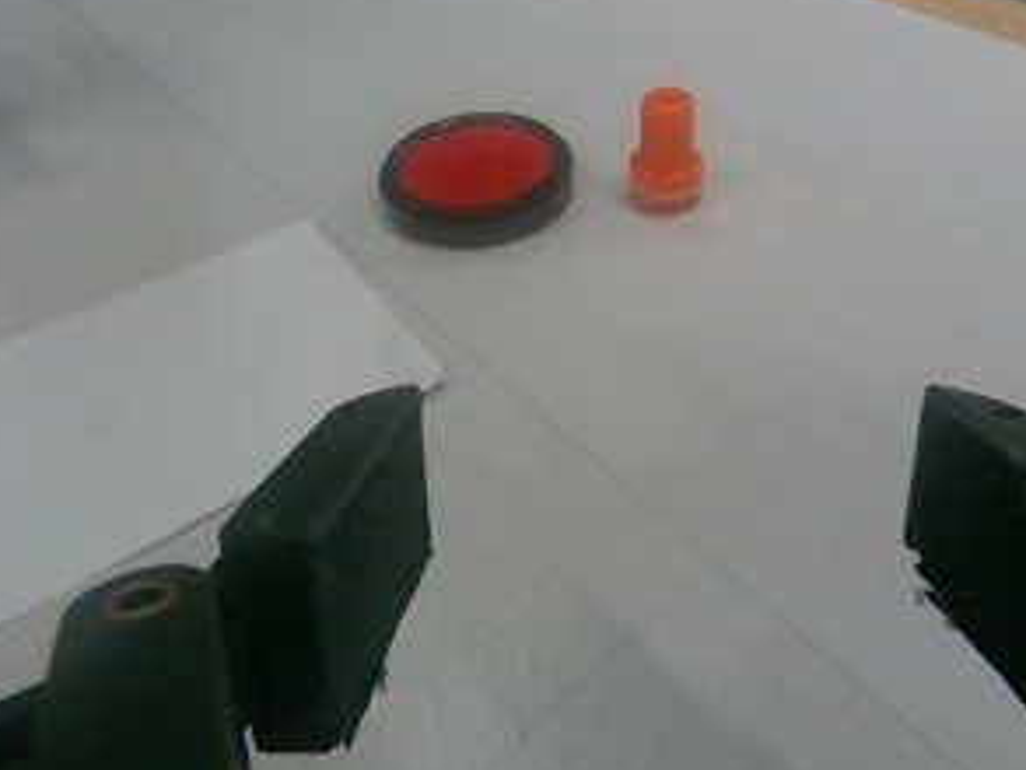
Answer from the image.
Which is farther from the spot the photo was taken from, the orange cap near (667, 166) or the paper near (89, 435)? The orange cap is the farther one.
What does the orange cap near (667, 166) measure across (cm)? That'd be about 2.1 centimeters.
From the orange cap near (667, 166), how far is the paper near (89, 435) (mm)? About 193 millimeters apart.
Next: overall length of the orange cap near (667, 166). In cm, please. Maybe 4.0 centimeters.
